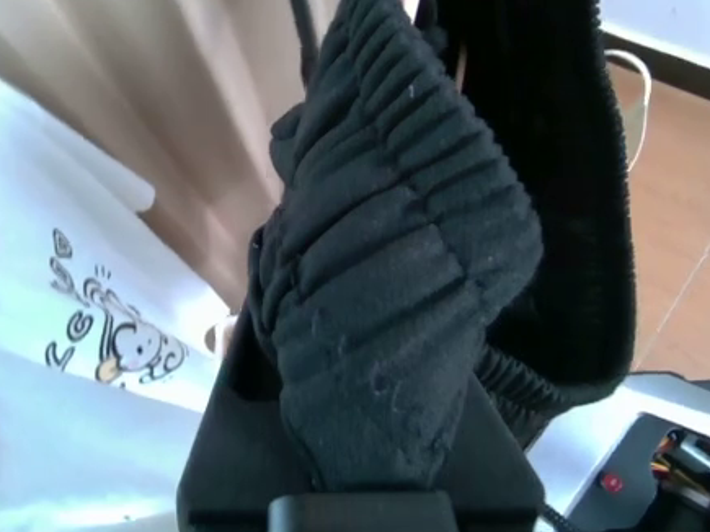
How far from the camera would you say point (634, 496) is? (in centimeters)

90.9

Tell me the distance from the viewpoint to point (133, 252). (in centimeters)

68.0

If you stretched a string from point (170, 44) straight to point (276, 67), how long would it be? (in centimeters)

28.4

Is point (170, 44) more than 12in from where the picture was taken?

yes

